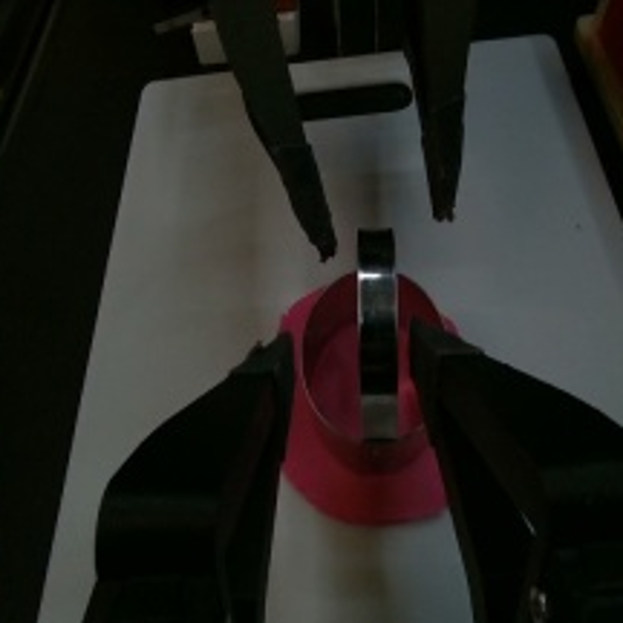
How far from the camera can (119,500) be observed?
7.4 cm

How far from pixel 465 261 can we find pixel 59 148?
0.901 feet

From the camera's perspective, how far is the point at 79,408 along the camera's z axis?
0.743 ft

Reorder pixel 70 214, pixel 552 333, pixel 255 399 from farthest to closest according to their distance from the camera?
pixel 70 214 > pixel 552 333 > pixel 255 399

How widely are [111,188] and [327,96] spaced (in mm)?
147

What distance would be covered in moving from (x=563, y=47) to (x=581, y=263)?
0.450ft

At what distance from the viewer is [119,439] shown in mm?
217

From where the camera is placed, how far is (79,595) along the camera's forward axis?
19.0cm

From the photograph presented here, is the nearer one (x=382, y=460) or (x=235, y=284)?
(x=382, y=460)

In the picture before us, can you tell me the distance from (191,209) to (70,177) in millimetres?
93

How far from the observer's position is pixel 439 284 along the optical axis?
0.229m

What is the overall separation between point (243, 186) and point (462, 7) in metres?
0.163

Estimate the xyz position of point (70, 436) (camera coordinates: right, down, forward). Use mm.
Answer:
(-116, 45, 221)

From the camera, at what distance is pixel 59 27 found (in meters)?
0.380

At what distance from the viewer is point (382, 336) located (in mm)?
143

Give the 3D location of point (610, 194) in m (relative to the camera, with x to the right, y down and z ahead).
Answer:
(0.163, -0.048, 0.238)

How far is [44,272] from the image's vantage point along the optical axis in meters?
0.267

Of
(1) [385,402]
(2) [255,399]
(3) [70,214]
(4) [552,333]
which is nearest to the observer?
(2) [255,399]

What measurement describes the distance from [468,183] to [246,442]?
0.685 feet

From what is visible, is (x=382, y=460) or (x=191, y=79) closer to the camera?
(x=382, y=460)

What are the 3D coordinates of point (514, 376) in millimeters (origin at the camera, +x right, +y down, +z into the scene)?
(45, 11, 99)

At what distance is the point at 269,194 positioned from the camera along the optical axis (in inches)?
10.60

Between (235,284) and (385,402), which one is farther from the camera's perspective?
(235,284)
